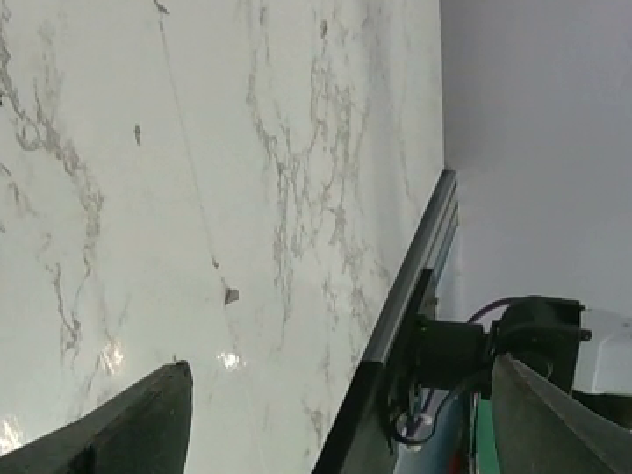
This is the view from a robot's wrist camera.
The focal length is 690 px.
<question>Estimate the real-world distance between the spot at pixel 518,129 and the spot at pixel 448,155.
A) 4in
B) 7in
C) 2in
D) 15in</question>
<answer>A</answer>
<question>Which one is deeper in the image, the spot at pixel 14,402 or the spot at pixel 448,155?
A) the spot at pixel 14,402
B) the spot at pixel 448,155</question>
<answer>B</answer>
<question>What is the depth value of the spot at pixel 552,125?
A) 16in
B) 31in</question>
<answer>B</answer>
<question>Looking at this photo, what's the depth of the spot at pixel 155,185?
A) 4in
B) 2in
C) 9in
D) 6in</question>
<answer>C</answer>
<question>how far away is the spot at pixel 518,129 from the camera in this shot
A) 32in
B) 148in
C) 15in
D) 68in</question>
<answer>A</answer>
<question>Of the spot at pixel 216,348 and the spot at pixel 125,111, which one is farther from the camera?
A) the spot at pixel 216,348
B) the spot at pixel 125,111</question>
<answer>A</answer>
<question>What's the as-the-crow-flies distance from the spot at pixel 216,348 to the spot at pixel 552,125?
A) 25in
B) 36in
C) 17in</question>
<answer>A</answer>
